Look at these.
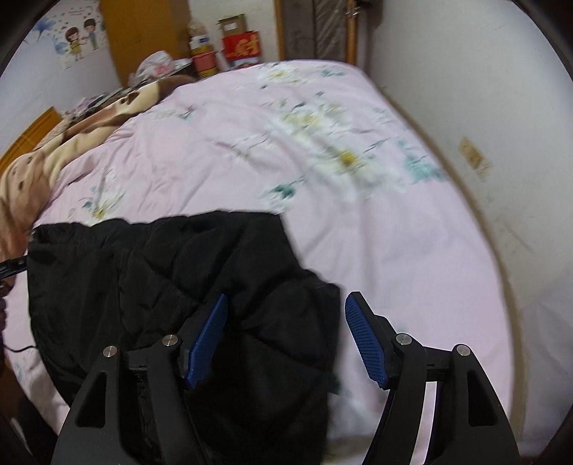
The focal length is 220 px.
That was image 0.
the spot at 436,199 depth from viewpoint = 25 centimeters
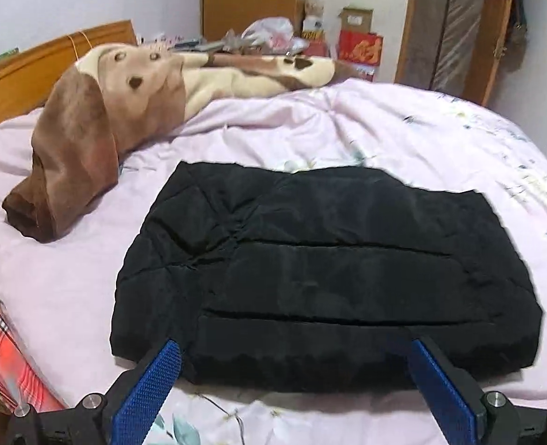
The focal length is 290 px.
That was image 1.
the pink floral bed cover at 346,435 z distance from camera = 21 centimeters
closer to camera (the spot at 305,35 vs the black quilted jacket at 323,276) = the black quilted jacket at 323,276
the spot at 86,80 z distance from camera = 49 centimeters
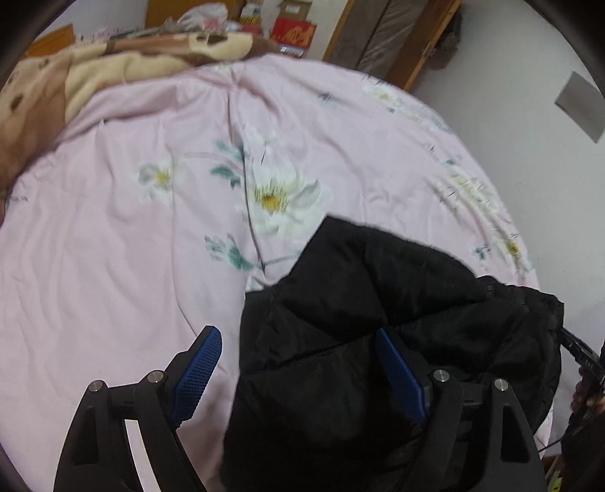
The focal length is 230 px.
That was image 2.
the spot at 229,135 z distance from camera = 32 centimeters
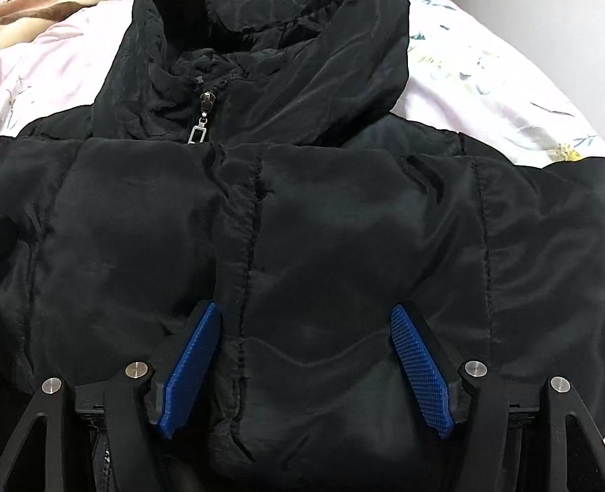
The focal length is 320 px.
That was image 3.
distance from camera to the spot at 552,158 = 20 centimeters
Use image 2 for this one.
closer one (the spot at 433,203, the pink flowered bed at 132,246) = the pink flowered bed at 132,246
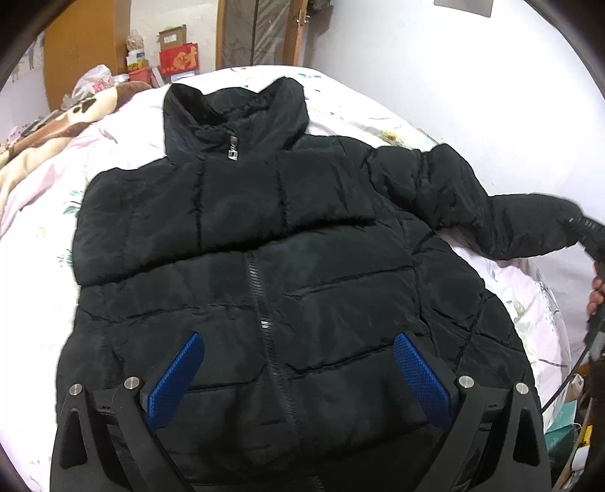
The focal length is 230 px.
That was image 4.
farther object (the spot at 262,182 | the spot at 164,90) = the spot at 164,90
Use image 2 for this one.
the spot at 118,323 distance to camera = 18 centimeters
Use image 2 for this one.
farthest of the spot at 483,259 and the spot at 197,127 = the spot at 483,259
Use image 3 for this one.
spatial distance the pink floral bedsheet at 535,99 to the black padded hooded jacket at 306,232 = 33 centimeters
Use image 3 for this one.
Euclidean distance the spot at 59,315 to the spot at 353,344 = 13 centimeters
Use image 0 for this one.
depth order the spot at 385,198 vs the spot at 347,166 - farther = the spot at 347,166
